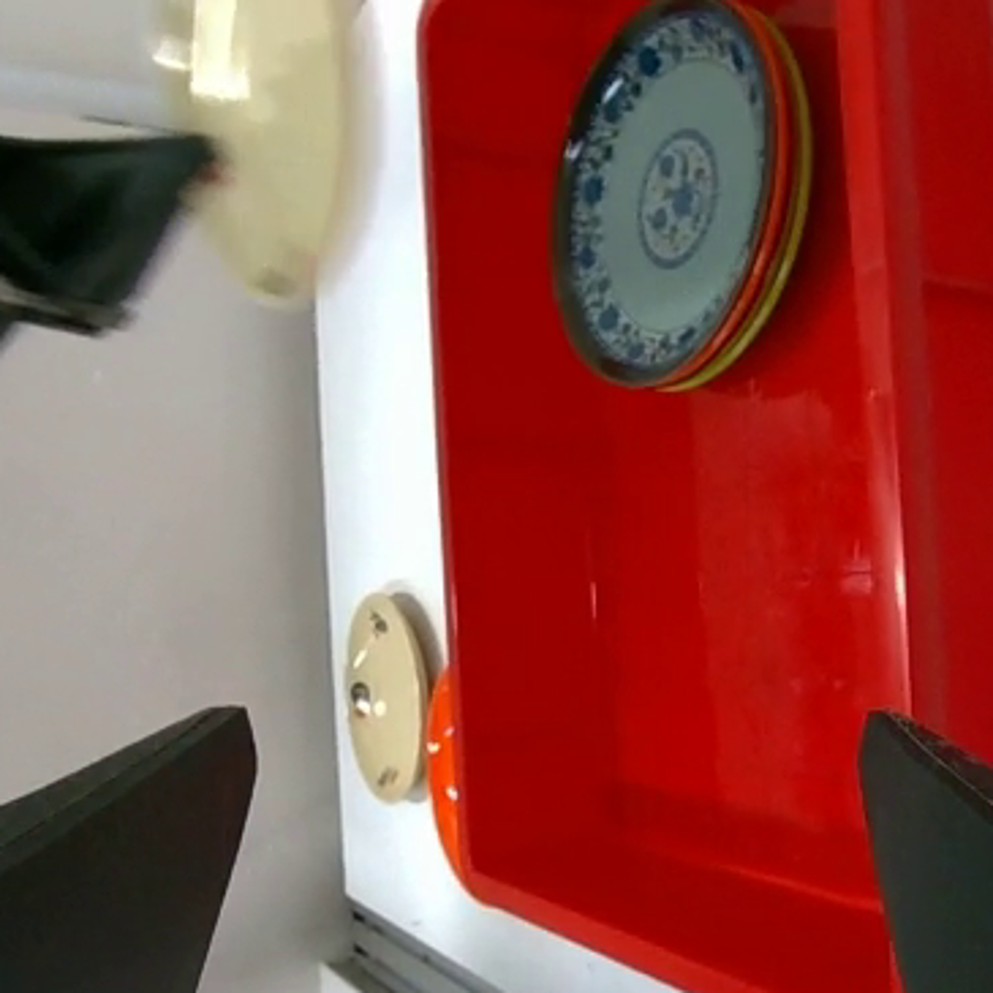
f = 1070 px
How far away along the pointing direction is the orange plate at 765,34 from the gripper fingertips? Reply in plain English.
0.310 metres in the pointing direction.
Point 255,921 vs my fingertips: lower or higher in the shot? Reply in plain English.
Point 255,921 is lower in the shot.
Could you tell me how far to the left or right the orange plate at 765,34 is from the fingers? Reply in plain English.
Looks like 0.064 metres to the right.
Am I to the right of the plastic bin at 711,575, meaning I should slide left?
No
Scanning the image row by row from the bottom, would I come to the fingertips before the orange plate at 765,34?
Yes.
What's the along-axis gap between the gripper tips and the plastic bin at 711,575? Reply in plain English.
0.221 metres from the fingertips.
